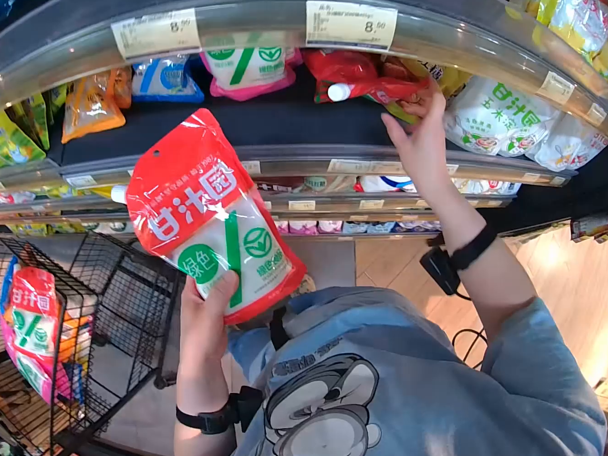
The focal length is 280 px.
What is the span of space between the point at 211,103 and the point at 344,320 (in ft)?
1.312

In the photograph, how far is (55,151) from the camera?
0.371 meters

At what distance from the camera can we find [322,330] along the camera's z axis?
0.392 metres

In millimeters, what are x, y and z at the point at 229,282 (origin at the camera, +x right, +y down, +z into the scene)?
(-77, 58, 284)

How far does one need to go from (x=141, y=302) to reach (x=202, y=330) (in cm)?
100.7

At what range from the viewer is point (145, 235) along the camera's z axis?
10.49 inches

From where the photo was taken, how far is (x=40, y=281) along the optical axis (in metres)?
0.394

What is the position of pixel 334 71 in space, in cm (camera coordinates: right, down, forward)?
(5.4, -23.2, 37.3)

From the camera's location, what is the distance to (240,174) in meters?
0.291

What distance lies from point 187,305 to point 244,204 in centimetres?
13.6

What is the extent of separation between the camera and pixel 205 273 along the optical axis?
0.278 meters

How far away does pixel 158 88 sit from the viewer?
37.2 centimetres

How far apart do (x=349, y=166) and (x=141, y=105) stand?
1.217 ft

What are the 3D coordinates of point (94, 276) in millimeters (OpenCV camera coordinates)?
(-961, 238, 1027)

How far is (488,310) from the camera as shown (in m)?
0.288

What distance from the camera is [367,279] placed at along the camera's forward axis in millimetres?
1497

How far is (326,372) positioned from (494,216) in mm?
966

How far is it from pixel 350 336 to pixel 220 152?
11.16 inches
